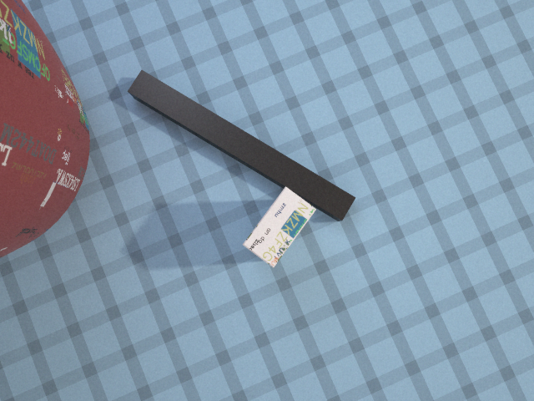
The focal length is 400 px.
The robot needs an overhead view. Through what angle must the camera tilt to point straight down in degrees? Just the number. 5
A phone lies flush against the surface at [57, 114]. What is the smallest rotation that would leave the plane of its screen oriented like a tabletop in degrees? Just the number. 81
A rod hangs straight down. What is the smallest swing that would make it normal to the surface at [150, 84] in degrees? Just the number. 0
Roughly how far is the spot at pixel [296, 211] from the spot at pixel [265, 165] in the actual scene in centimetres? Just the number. 8.2
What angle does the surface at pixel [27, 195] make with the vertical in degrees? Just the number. 9
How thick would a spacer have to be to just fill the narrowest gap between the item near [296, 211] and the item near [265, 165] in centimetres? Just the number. 0.9
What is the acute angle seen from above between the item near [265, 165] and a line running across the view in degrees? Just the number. 31
